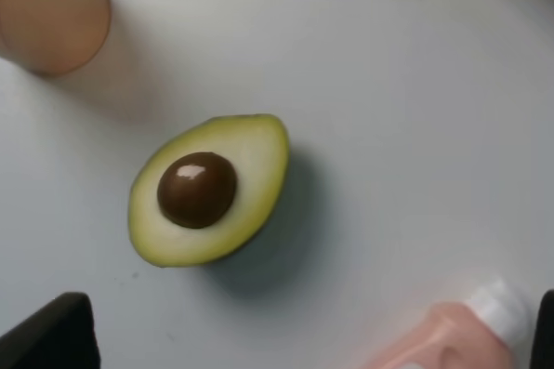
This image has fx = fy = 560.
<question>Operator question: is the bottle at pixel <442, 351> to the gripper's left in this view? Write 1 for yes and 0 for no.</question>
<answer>0</answer>
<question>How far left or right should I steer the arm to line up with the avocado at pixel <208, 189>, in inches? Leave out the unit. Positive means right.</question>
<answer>-1.5</answer>
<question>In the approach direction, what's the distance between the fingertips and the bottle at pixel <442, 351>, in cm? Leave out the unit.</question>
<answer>9.7</answer>
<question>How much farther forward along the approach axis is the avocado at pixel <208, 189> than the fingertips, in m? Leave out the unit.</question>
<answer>0.117</answer>
